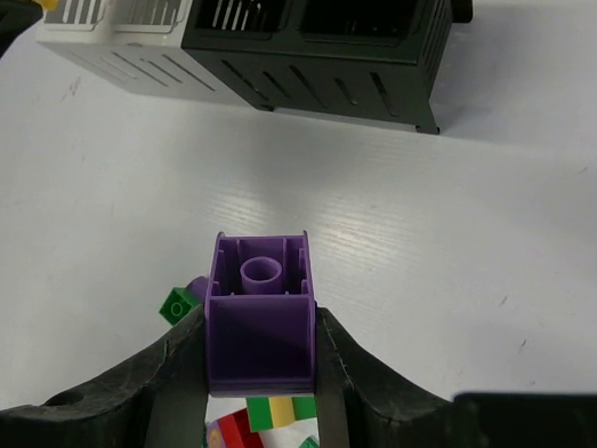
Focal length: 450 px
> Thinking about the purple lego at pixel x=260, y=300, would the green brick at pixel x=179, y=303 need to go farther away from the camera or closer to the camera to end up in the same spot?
Closer.
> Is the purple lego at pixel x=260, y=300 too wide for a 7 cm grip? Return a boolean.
False
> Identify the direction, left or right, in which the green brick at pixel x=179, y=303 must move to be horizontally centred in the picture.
Right.
